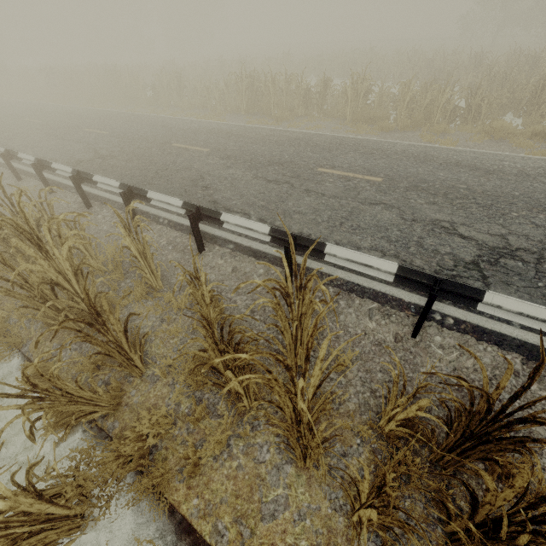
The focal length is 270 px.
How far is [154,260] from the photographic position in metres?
5.42

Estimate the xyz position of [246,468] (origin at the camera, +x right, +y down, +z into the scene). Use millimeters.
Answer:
(-274, 1995, 2781)

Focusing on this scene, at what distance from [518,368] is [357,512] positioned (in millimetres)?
2694

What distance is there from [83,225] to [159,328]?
92.3 inches

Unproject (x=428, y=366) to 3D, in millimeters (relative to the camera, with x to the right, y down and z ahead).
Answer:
(1980, 1188, 3473)

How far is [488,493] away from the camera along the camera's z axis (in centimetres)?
165

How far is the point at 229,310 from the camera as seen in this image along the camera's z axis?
171 inches

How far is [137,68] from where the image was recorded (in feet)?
78.6

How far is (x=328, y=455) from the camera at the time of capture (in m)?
2.82

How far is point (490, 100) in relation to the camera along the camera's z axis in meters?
11.5

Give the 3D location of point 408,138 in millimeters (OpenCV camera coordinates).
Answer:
(4972, -4941, 10039)

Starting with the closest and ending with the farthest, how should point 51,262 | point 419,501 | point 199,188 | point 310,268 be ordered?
point 419,501
point 51,262
point 310,268
point 199,188

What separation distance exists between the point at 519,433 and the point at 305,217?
458 centimetres

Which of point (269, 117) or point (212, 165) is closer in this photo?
point (212, 165)

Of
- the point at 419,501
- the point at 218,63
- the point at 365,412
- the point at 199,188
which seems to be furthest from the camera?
the point at 218,63

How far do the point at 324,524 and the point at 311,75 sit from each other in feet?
104

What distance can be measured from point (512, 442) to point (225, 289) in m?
3.85

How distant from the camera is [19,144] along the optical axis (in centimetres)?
1146

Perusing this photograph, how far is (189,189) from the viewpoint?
7242 mm

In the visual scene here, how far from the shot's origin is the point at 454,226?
526 centimetres

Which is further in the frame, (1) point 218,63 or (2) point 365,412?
(1) point 218,63

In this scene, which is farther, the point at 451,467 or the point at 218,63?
the point at 218,63
